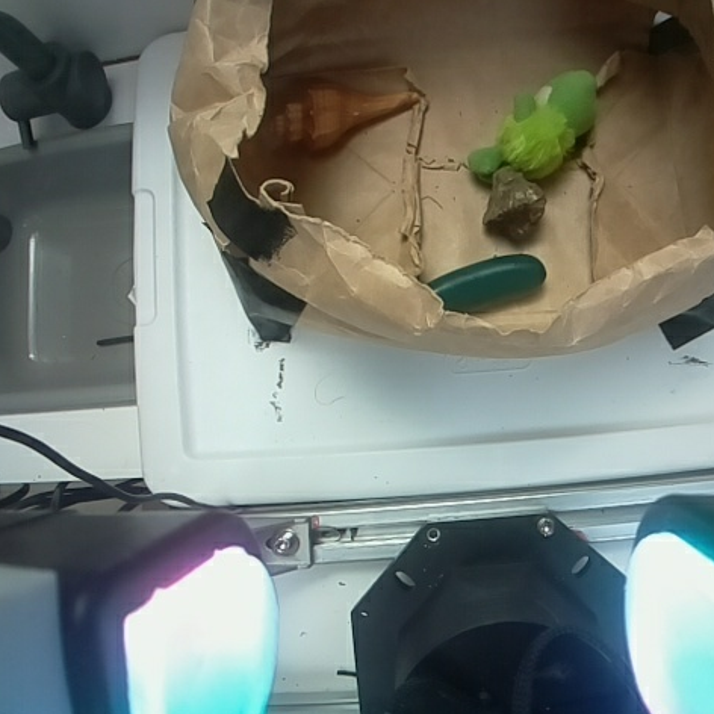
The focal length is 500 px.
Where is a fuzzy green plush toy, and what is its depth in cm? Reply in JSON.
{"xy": [543, 126], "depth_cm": 26.4}
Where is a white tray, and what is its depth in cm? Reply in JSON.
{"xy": [322, 416], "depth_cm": 29.4}
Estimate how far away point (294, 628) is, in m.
0.290
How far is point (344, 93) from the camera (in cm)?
28.5
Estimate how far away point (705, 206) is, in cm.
28.7
